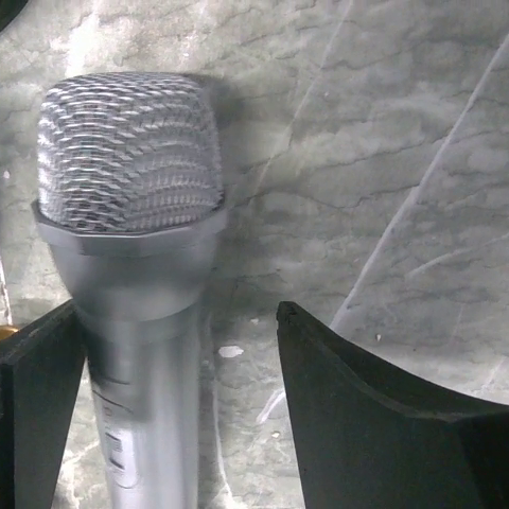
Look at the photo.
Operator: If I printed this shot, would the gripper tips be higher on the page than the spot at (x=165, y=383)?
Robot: Yep
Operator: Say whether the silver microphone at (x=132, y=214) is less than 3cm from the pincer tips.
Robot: Nope
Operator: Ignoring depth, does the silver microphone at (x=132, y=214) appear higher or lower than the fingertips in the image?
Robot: Higher
